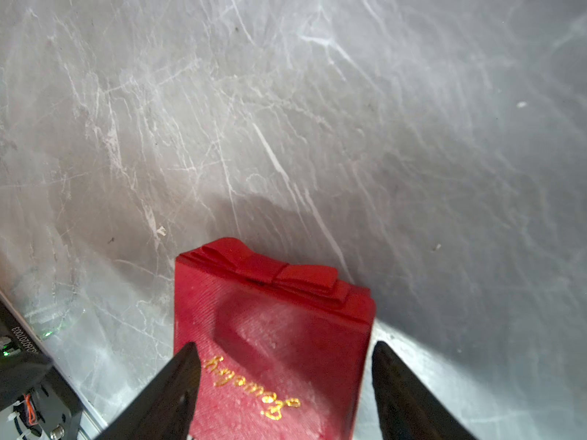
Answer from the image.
<question>Is the spot at pixel [17, 240] or is the spot at pixel [383, 273] the farther one from the camera?</question>
<answer>spot at pixel [17, 240]</answer>
<question>Length of the straight line joining the spot at pixel [17, 240] and the spot at pixel [472, 256]? (in centimeters) Leave out the unit.</question>
<answer>37.4</answer>
<question>How far into the scene is the spot at pixel [472, 256], counting from the camera? (in centimeters) Leave out the unit.</question>
<answer>9.7</answer>
<question>What is the distance between the spot at pixel [377, 39] and the spot at pixel [217, 308], measured point to point? (in centimeters) Leave out the unit.</question>
<answer>11.9</answer>
<question>From where the camera sits, does the spot at pixel [135, 257] lie nearer than the spot at pixel [377, 39]?</question>
<answer>no</answer>
